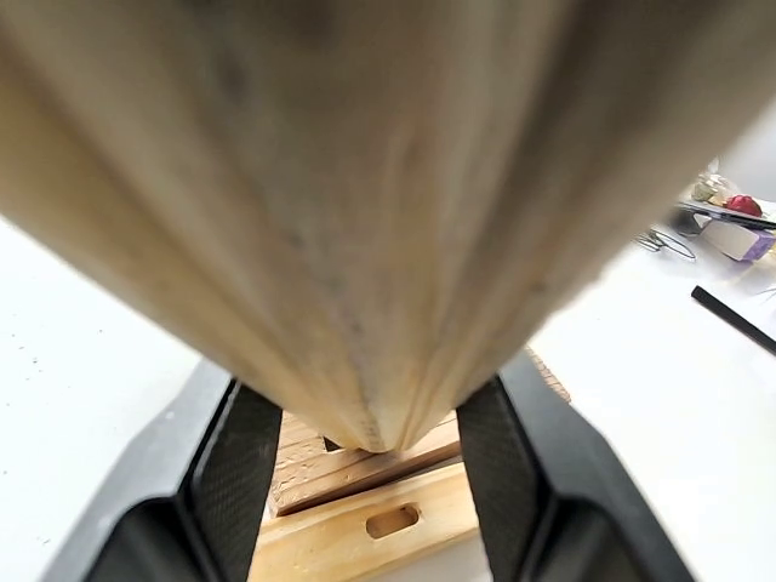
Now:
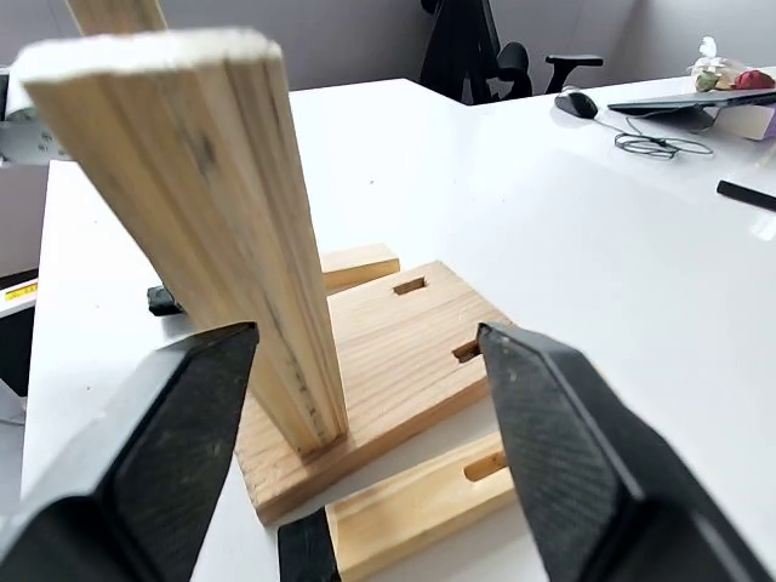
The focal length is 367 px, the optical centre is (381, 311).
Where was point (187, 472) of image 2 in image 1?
on the gripper
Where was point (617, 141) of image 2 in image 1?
hidden
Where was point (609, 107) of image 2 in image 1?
hidden
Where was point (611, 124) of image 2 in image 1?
hidden
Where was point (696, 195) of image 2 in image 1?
[673, 294]
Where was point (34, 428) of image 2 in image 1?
out of view
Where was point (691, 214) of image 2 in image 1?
[664, 308]
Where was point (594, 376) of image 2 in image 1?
on the gripper
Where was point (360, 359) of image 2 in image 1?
hidden
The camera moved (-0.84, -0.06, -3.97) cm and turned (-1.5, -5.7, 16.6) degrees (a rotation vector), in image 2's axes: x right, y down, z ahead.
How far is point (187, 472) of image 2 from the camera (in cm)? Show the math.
In image 1: it moves with the camera, so can't triangulate
Depth by eye ≈ 6.6 cm
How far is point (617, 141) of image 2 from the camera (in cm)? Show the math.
In image 1: hidden, so can't triangulate
Depth by eye ≈ 65.5 cm
